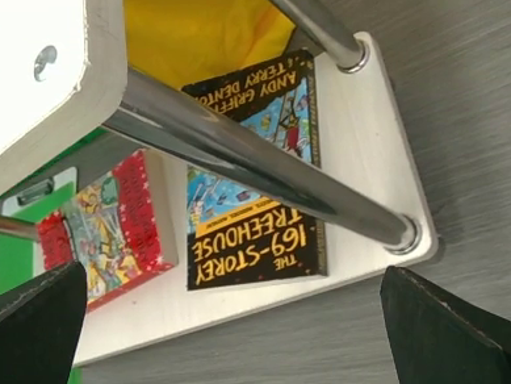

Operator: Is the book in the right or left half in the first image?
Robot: left
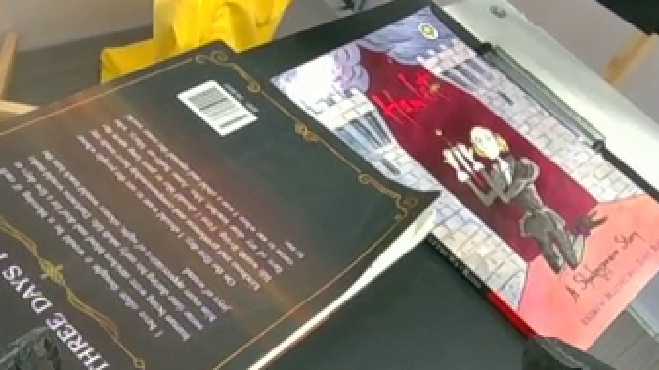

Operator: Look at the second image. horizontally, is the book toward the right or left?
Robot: left
